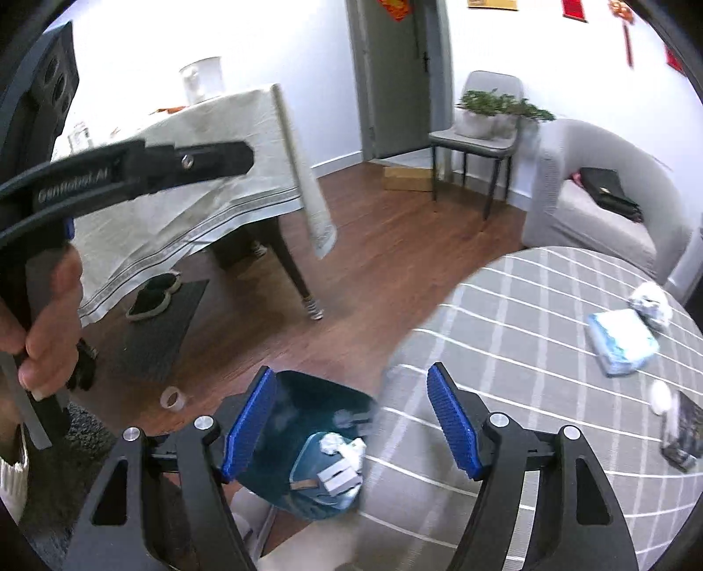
Of the spot at (275,501) and the spot at (245,283), which is a longer way from the camera?
spot at (245,283)

What's the distance to the bin at (308,444) from the camera position (inches)? Round it. Just the number.
24

So how far away from us is the spot at (485,341) in this picture (inches)? Round it. Just the number.
7

How far is the bin at (308,444) from the counter at (505,352) (inches)? Round it. Just the number.
23

What distance is there between the spot at (453,376) and the spot at (245,283) (inches)? Round it. Just the number.
43

depth of the spot at (380,99)
I need it in inches. Round it. Just the number.
74

